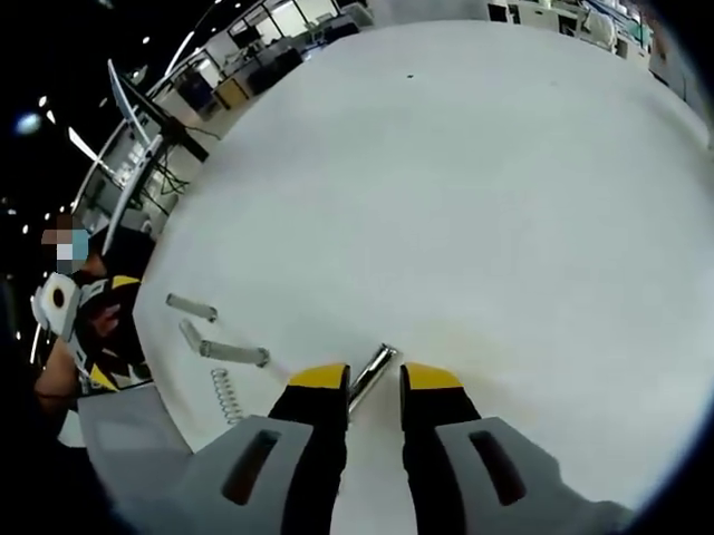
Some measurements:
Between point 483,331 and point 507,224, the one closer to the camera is point 483,331.
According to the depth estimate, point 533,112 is 0.18 metres from the camera.
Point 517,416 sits 0.09 metres from the camera.
